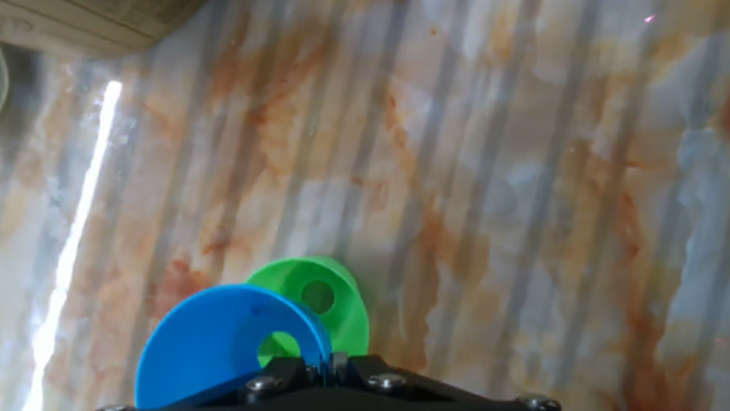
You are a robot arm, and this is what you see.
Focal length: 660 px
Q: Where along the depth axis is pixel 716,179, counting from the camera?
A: 0.426 m
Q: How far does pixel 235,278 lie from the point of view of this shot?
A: 0.445 m
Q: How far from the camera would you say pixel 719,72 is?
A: 0.424 m
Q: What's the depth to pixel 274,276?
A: 0.410 m
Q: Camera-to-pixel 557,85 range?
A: 0.429 m
